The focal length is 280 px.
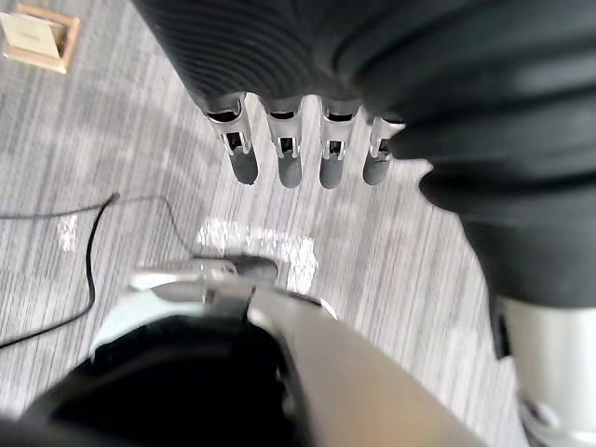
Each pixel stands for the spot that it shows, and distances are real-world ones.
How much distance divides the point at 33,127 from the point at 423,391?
0.71 m

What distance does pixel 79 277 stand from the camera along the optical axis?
0.52m

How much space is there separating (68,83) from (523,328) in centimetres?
72.4

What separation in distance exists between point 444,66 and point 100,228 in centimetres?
63.4

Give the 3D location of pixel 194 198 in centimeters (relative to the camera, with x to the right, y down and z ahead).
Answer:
(-22.7, -6.7, 56.2)

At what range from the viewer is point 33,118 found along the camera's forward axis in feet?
1.64

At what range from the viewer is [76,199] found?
1.704 ft

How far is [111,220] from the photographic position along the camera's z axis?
532 millimetres

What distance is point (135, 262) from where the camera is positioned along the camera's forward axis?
0.54 m

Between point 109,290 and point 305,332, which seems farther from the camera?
point 109,290

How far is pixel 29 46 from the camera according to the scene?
1.580ft

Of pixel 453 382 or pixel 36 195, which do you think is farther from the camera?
pixel 453 382

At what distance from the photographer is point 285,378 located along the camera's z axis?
0.375ft

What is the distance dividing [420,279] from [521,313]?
66.1 cm

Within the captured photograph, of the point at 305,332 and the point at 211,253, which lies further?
the point at 211,253

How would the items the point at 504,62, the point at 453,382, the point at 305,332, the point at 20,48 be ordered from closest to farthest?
1. the point at 504,62
2. the point at 305,332
3. the point at 20,48
4. the point at 453,382

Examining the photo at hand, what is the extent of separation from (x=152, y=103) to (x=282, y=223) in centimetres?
34.2

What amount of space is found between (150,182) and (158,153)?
60 millimetres

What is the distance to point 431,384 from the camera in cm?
68.9

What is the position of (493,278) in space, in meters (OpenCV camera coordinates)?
(0.042, 0.011, 0.064)

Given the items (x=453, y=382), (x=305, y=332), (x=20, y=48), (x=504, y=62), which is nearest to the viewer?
(x=504, y=62)

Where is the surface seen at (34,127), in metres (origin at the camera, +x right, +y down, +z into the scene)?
(-0.491, -0.189, 0.501)

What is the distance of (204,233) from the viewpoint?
567 millimetres
